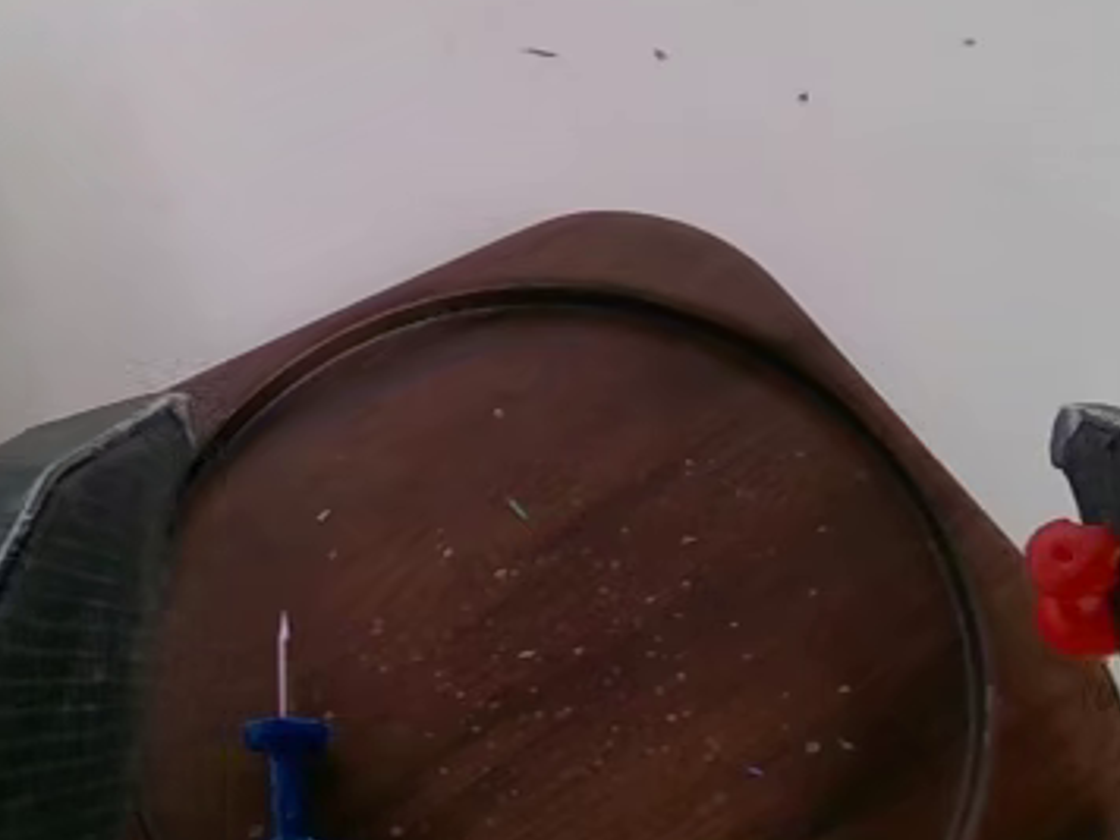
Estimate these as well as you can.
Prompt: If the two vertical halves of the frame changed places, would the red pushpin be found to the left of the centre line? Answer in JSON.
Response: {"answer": "yes"}

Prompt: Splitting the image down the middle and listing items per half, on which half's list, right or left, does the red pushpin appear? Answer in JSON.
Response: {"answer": "right"}

